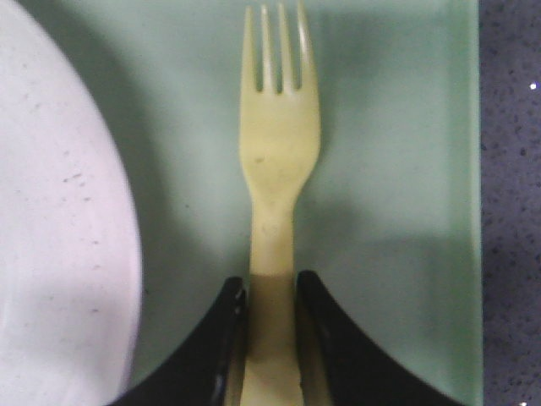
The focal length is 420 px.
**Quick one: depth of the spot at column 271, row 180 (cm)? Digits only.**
12.2

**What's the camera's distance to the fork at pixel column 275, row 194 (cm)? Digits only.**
12.1

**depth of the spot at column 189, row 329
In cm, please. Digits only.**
13.4

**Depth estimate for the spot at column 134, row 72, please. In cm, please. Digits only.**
13.5

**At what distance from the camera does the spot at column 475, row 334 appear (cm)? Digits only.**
13.6

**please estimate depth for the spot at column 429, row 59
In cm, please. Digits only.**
14.2

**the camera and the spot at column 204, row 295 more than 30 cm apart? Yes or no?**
No.

